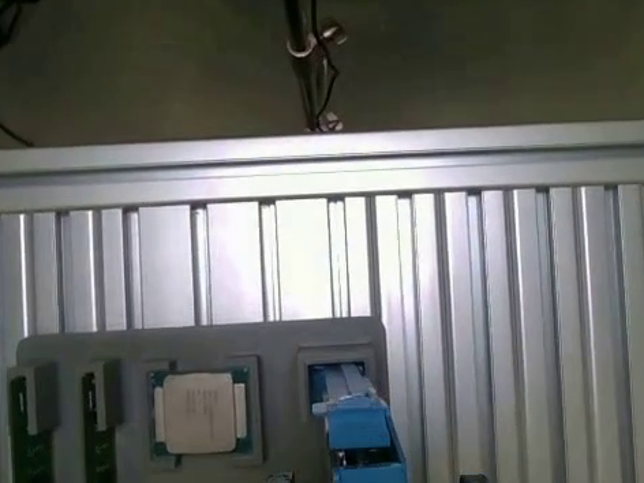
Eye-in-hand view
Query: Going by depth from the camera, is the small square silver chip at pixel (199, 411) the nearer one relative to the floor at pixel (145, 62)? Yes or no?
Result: yes
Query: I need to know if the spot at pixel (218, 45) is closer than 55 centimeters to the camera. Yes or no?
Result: no
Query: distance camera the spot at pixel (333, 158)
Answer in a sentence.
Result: I'd estimate 31.5 centimeters.
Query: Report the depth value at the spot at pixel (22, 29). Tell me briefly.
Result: 120.7 centimeters.
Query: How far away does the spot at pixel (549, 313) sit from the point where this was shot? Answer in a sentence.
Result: That's 30.3 centimeters.
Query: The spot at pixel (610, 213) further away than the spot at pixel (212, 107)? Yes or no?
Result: no
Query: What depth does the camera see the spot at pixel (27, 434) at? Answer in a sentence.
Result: That's 27.2 centimeters.
